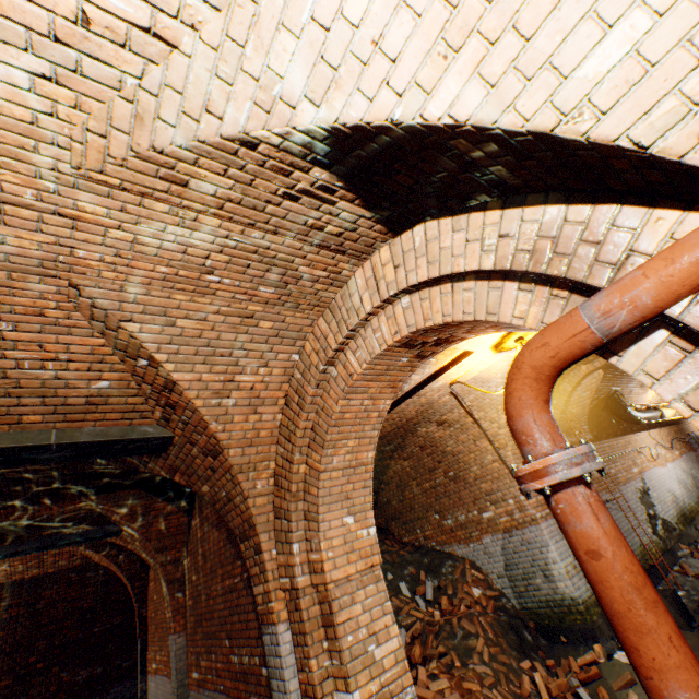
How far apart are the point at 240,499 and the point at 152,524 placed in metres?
4.40

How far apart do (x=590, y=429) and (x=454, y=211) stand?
31.9 ft

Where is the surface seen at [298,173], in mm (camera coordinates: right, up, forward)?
(-291, 1011, 2004)

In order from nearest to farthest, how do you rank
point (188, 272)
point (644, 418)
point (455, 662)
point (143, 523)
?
1. point (188, 272)
2. point (455, 662)
3. point (143, 523)
4. point (644, 418)

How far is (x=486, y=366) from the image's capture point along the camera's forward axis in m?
5.64

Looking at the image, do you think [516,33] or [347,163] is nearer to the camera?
[516,33]

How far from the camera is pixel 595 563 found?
4.70 ft

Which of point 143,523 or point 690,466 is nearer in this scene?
point 143,523

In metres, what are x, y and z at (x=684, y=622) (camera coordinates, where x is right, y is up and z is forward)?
(5.63, -4.58, 5.88)

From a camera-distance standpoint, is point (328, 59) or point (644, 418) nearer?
point (328, 59)

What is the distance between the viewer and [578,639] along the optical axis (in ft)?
19.4

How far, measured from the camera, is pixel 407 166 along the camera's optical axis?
1.89m

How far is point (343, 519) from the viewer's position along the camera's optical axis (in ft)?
12.0

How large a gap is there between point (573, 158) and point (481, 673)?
7013 millimetres

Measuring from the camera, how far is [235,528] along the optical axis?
4.20 meters

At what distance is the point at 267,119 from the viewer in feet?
5.39

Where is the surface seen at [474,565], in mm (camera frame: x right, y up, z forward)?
(2703, -4663, 7555)

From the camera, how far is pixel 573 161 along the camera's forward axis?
149cm

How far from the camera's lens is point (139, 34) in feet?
4.64

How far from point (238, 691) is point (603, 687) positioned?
518 centimetres

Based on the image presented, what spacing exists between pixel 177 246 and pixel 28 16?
1.24 metres

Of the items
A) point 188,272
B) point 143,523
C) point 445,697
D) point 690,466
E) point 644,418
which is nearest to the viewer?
point 188,272

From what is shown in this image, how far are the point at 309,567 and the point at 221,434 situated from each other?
1613mm
